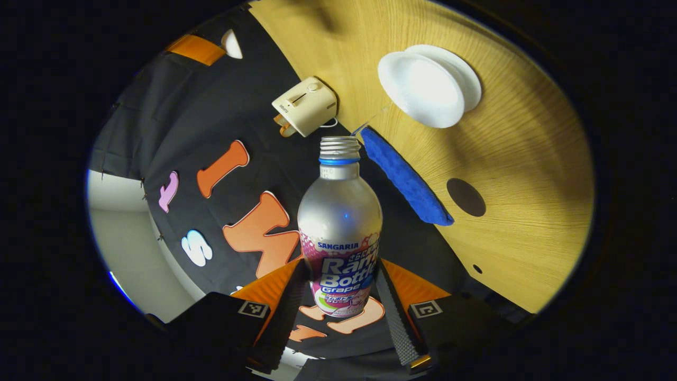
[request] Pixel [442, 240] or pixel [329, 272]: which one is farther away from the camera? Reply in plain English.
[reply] Farther: pixel [442, 240]
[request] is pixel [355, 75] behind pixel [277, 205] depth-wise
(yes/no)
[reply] No
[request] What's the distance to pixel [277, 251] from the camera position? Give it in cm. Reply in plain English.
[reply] It's about 50.5 centimetres away.
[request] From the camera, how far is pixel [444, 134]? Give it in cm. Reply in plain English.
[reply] Approximately 18.2 centimetres.
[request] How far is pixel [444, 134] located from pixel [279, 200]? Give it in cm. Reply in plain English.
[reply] It's about 49.0 centimetres.
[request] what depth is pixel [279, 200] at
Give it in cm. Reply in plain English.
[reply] That's 52.3 centimetres.
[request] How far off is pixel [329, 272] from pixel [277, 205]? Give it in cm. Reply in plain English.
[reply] My estimate is 45.9 centimetres.
